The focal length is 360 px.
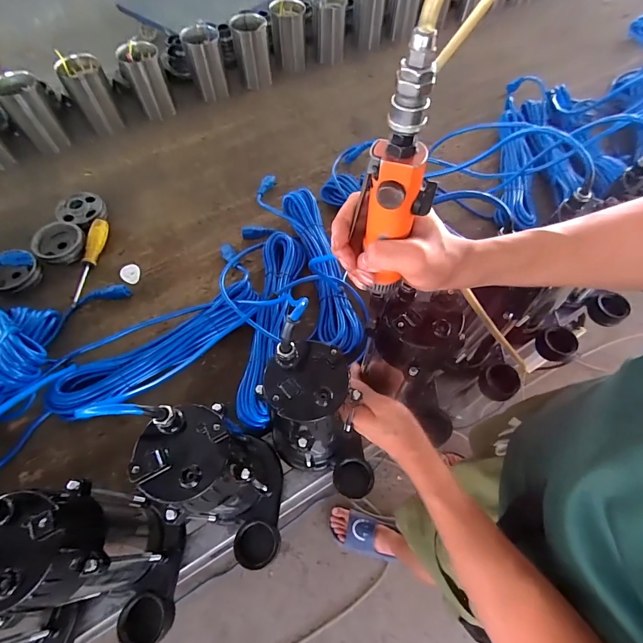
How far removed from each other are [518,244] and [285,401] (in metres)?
0.250

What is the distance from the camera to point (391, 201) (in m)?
0.254

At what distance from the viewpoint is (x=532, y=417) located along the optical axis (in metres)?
0.484

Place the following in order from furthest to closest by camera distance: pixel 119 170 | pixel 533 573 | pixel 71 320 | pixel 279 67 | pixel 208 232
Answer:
pixel 279 67 > pixel 119 170 > pixel 208 232 > pixel 71 320 > pixel 533 573

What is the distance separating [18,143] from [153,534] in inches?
37.67

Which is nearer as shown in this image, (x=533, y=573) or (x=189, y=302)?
(x=533, y=573)

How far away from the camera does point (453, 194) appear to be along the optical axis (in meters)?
0.390

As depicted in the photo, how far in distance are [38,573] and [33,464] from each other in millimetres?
329

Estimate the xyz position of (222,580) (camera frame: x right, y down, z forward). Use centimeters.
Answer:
(-30.8, 80.9, 111.4)

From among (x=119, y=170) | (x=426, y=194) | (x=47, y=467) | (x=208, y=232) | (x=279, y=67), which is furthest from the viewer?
(x=279, y=67)

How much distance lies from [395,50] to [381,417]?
3.872ft

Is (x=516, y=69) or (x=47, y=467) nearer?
(x=47, y=467)

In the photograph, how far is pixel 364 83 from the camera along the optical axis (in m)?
1.015

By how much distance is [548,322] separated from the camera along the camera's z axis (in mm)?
613

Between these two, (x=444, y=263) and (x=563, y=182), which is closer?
(x=444, y=263)

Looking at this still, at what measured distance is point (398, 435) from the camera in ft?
1.418

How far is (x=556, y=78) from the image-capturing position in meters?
1.252

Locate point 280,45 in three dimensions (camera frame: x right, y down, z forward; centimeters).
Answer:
(-11.6, -77.8, 103.9)

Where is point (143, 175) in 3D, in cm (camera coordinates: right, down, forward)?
(-40.5, -33.1, 83.4)

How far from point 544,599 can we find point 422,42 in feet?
1.339

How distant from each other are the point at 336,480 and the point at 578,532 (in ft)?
0.914

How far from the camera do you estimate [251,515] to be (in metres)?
0.471

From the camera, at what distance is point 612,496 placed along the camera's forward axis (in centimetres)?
25.5
